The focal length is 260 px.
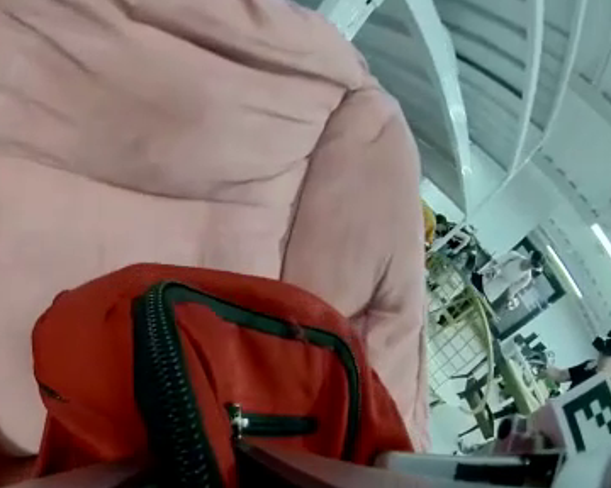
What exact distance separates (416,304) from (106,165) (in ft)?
1.23

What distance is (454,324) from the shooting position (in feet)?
10.27

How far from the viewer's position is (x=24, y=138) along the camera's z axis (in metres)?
0.11

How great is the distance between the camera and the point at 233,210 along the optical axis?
27.5 cm

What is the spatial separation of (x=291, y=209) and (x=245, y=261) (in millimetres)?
90

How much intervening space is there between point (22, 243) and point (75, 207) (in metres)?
0.05

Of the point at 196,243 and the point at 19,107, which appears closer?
the point at 19,107

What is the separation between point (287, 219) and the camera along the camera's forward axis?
0.33m

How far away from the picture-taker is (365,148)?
34.5 centimetres

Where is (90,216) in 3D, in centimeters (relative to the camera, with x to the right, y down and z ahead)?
(-17.0, -3.4, 16.5)

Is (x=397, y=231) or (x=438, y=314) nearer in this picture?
(x=397, y=231)

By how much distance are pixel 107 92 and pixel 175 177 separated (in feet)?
0.30

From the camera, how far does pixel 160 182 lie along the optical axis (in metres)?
0.21

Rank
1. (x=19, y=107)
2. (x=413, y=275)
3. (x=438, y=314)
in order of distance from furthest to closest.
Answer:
(x=438, y=314) > (x=413, y=275) > (x=19, y=107)

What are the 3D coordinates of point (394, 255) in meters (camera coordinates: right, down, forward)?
(0.111, 0.011, 0.336)

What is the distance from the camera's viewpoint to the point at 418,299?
1.119 ft

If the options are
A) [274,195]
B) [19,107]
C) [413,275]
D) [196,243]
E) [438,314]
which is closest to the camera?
[19,107]

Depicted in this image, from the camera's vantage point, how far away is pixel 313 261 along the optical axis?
32.6 cm

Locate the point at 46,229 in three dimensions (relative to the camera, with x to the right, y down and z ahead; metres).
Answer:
(-0.190, -0.025, 0.133)

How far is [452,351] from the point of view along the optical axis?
8.804 ft

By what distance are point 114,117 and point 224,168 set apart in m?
0.11

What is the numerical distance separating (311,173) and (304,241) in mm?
85
